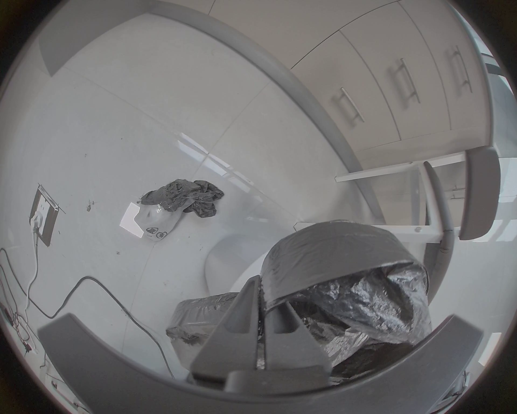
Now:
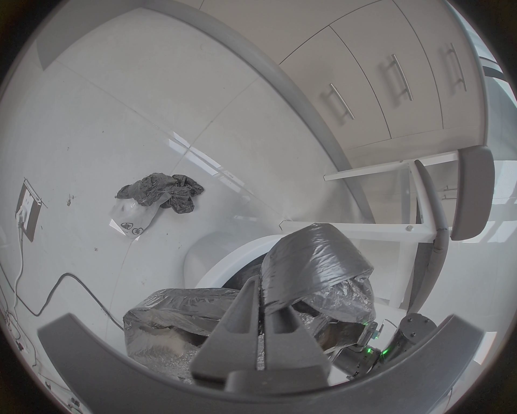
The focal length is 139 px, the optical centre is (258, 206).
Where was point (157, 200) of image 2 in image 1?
[182, 206]
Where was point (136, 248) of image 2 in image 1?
[159, 250]
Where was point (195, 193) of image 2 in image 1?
[216, 197]
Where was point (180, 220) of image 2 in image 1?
[202, 224]
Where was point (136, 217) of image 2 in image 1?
[162, 222]
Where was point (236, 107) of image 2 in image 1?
[250, 113]
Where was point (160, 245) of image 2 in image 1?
[182, 247]
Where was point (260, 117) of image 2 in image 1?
[273, 122]
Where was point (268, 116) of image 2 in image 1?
[281, 121]
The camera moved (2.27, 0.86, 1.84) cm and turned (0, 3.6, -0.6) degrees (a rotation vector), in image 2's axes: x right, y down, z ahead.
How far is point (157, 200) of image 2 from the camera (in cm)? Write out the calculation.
Same point in image 1: (182, 206)
Lens distortion: too large to triangulate
Depth ≈ 22.5 cm
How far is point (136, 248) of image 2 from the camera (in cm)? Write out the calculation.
Same point in image 1: (159, 250)
Lens distortion: too large to triangulate
Depth ≈ 24.2 cm
